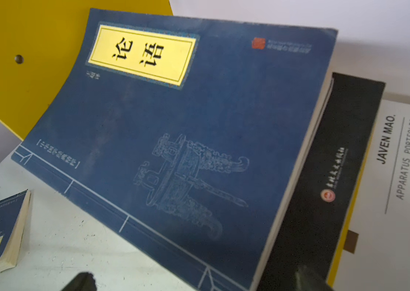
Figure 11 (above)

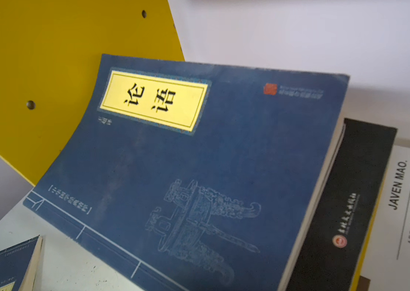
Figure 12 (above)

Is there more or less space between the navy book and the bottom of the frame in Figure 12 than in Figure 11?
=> less
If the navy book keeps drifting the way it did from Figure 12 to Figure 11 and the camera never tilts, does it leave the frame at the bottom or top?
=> top
